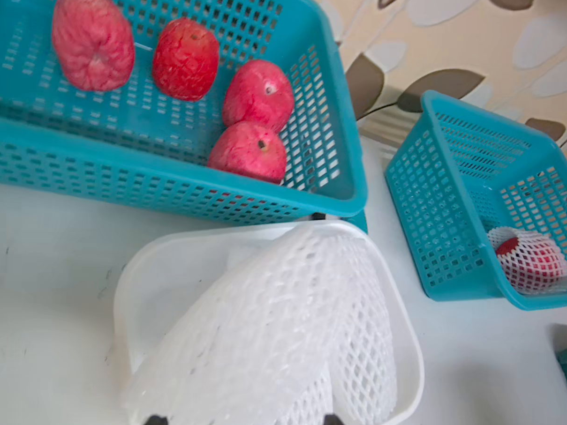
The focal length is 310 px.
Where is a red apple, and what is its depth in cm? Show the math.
Pixel: (248, 152)
Opposite edges: (217, 141), (287, 158)
Size in pixels = √((287 - 217)² + (158 - 141)²) = 72 px
Actual size ≈ 6.3 cm
Depth = focal length · actual size / size in pixels = 310 · 6.3 / 72 = 27.1 cm
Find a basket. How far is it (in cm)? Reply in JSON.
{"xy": [479, 173], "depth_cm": 54.4}
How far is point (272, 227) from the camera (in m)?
0.255
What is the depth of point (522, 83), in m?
0.461
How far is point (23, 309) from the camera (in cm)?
22.1
